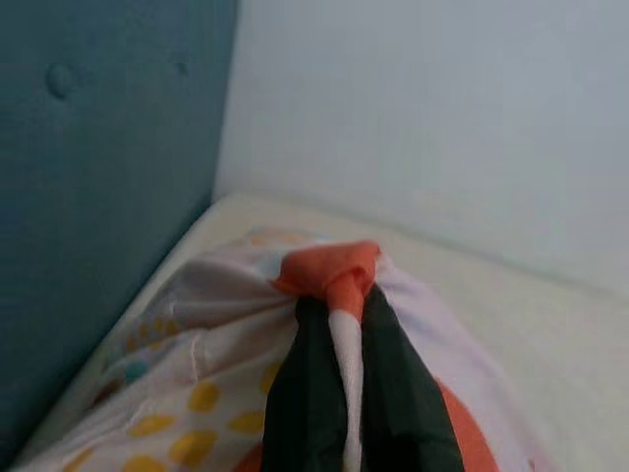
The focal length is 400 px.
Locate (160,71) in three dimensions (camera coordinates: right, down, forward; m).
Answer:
(-0.148, -0.156, 0.377)

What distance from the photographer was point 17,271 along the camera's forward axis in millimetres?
239

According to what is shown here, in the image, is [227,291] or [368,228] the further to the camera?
[368,228]

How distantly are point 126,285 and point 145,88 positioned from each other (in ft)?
0.650

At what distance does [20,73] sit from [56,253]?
0.121m

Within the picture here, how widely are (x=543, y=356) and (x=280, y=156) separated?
0.544 metres

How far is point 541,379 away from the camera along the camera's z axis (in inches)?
21.07

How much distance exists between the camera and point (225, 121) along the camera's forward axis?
710 millimetres

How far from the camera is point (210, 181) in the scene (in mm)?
709

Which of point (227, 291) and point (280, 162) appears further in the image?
point (280, 162)

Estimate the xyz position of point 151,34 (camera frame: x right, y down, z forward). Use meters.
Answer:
(-0.141, -0.172, 0.340)

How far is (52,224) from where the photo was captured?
26.3 centimetres

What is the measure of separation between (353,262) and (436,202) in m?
0.727

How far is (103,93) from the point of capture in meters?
0.286

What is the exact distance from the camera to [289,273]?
4.16 inches

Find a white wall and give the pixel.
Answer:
(441,118)

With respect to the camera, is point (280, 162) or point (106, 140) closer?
point (106, 140)

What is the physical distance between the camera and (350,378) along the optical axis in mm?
67
